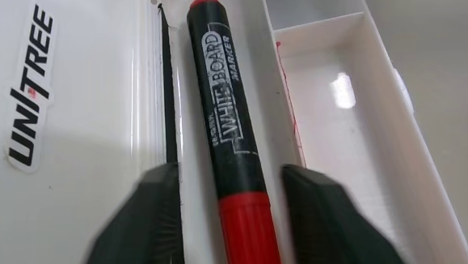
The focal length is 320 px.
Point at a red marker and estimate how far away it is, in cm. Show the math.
Location: (235, 159)
Edge pixels: (210, 154), (256, 145)
Apparent size = √((256 − 210)² + (154 − 145)²) = 47 px
Physical size ≈ 1.5 cm
Depth = focal length × physical size / apparent size = 320 × 1.5 / 47 = 10.2 cm
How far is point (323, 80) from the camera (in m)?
0.12
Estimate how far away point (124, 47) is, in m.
0.13
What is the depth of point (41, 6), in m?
0.10
